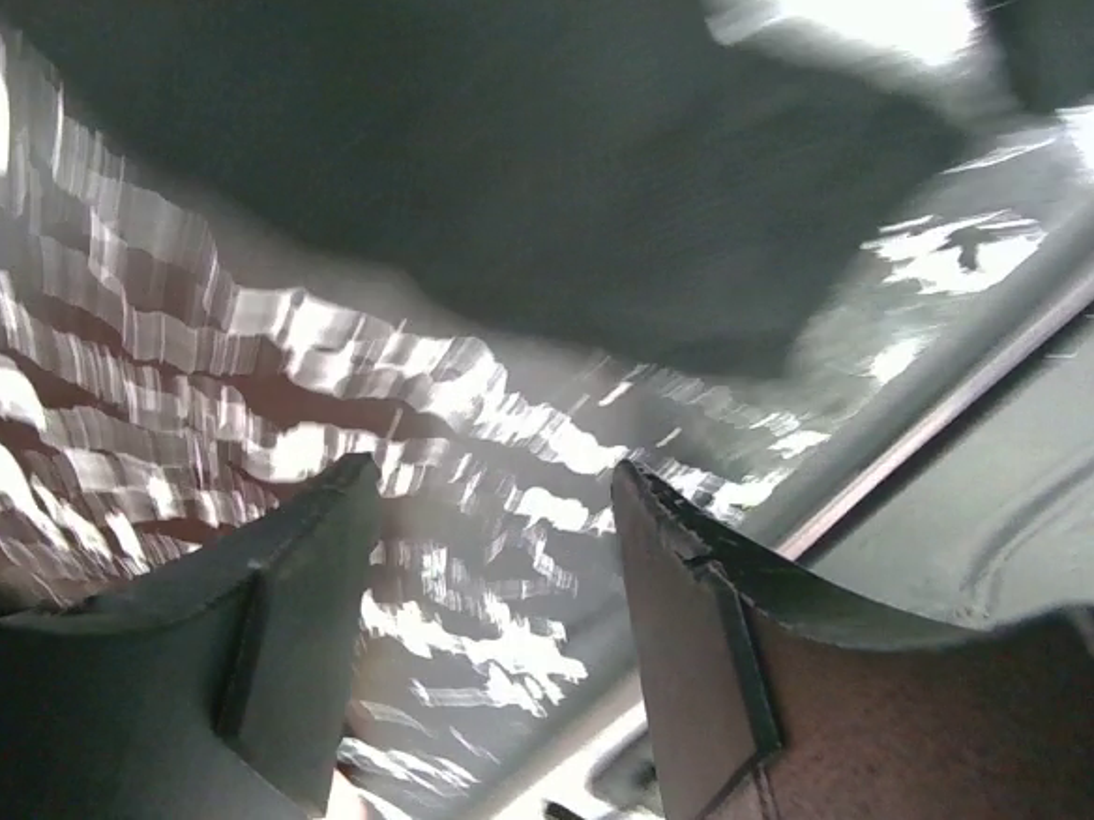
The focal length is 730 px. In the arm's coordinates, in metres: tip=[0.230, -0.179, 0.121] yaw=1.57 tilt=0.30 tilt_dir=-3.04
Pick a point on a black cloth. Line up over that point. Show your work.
Black cloth: at (467, 146)
Spot straight below the gripper: (510, 252)
Error right in the image: about -0.013 m
Error up in the image: about 0.035 m
Image right, in the arm's axes = (cos(yaw), sin(yaw)) = (cos(1.57), sin(1.57)) = (0.001, 1.000)
Image up, in the arm's axes = (-sin(yaw), cos(yaw)) = (-1.000, 0.001)
Move = error right * image right + error up * image up = -0.013 * (0.001, 1.000) + 0.035 * (-1.000, 0.001) = (-0.035, -0.013) m
Target = tip + move = (0.230, -0.179) + (-0.035, -0.013) = (0.195, -0.192) m
Distance to move = sqrt((-0.035)^2 + (-0.013)^2) = 0.037 m
Lined up before the move (within 0.02 m)? 0.037 >= 0.02, so no
